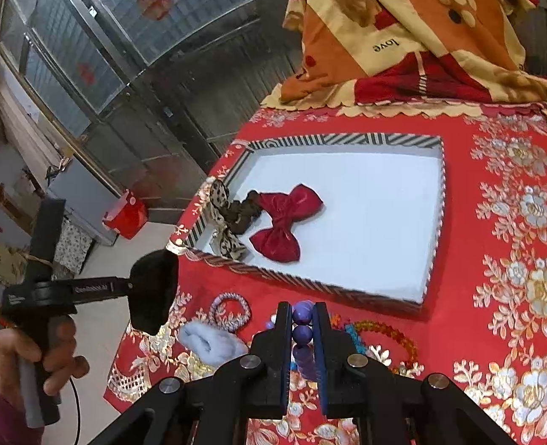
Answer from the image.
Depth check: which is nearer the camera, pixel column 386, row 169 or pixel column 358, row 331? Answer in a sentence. In the comparison between pixel column 386, row 169 and pixel column 358, row 331, the closer to the camera is pixel column 358, row 331.
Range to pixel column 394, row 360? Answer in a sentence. Measured from the camera, pixel column 394, row 360 is 196 mm away.
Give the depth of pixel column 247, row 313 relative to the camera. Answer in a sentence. Seen from the camera, pixel column 247, row 313 lies at a depth of 291 mm.
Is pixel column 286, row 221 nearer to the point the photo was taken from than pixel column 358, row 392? no
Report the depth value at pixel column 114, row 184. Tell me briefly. The camera depth at pixel column 114, row 184 is 2401 mm.
